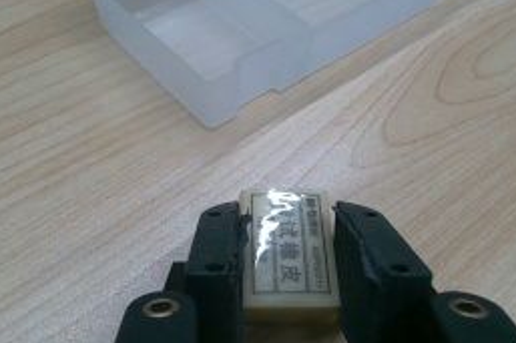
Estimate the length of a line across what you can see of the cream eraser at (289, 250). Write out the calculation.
Actual size ≈ 2.9 cm
Endpoints: (287, 190), (292, 321)
Size in pixels = √((292 - 287)² + (321 - 190)²) = 131 px
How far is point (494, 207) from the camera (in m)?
0.129
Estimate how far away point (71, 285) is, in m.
0.112
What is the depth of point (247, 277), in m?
0.086
